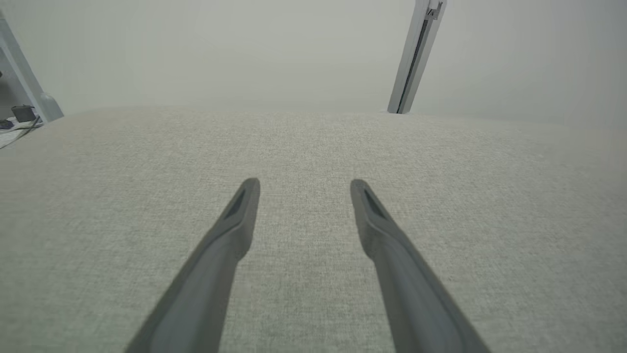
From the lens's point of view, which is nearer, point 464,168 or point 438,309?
point 438,309

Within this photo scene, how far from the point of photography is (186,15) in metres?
0.539

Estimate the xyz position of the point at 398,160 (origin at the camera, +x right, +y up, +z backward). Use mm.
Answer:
(88, 8, -249)

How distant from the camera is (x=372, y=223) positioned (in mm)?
81

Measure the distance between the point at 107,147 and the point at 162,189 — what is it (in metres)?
0.117

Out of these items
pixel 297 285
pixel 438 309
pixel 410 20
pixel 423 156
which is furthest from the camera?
pixel 410 20

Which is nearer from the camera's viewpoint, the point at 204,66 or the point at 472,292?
the point at 472,292

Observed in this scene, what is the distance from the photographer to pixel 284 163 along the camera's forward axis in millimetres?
237

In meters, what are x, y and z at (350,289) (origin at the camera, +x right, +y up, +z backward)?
(0.022, -0.072, -0.142)

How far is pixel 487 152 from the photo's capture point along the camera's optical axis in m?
0.271

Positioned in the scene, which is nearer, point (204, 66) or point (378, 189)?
point (378, 189)

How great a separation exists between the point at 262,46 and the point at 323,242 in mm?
550

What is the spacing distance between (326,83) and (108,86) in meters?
0.604

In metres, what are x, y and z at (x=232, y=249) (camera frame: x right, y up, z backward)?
(-0.025, -0.025, -0.074)

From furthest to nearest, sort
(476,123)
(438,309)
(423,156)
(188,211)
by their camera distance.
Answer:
(476,123) > (423,156) > (188,211) > (438,309)

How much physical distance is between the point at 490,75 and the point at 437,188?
577mm

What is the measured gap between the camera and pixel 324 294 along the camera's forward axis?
0.139 m

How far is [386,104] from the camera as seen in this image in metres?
0.660

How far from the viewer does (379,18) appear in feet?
1.764

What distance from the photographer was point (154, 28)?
55.6 cm

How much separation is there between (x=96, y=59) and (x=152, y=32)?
0.192 meters

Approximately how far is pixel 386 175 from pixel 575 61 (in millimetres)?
731

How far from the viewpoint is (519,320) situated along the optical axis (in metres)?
0.132
